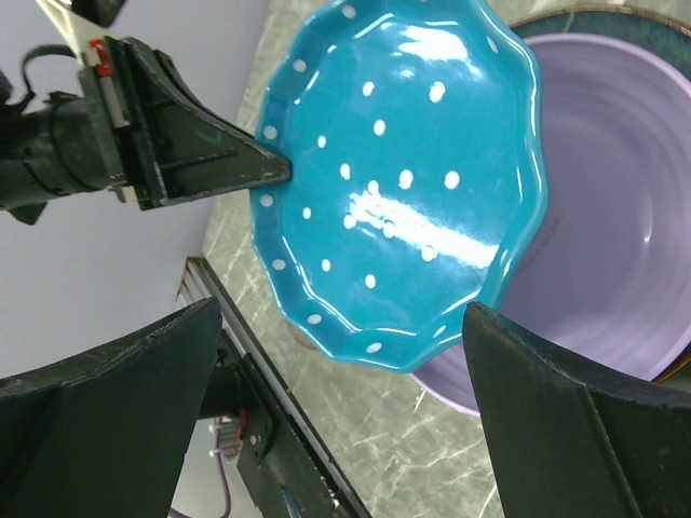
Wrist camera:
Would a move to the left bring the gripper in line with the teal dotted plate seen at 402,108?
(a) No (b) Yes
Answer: a
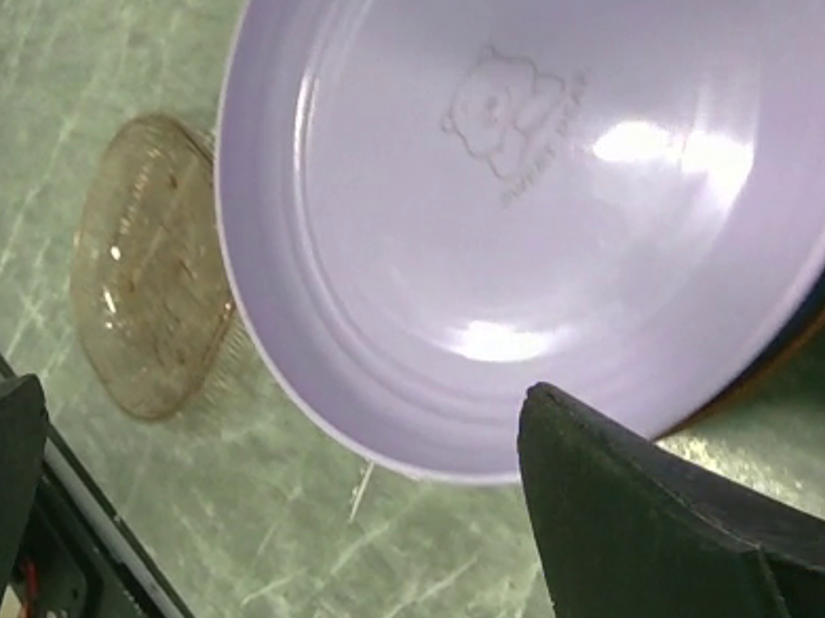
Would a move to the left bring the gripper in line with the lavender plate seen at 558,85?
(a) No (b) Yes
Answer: a
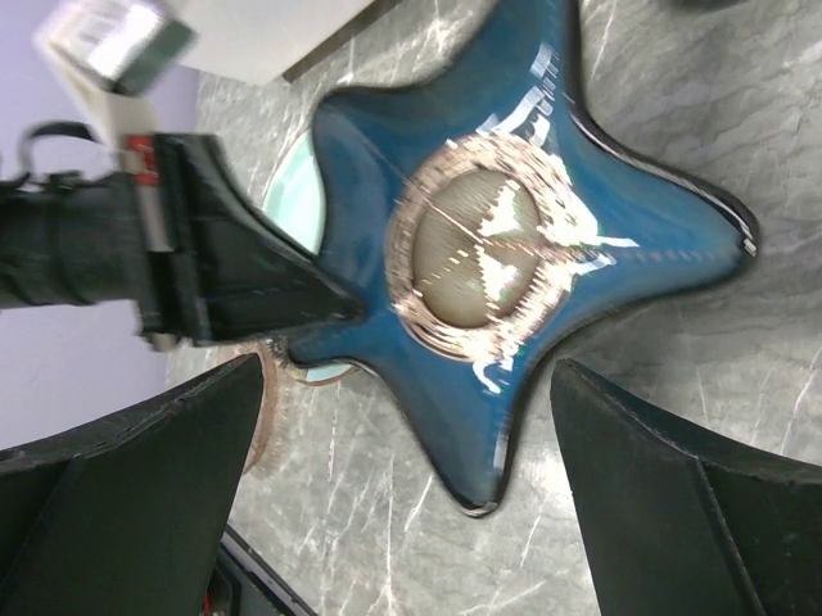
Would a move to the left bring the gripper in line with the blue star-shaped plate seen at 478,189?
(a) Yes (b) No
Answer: b
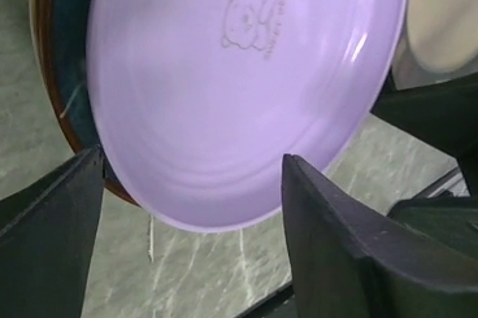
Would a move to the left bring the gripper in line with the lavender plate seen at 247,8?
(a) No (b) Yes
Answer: a
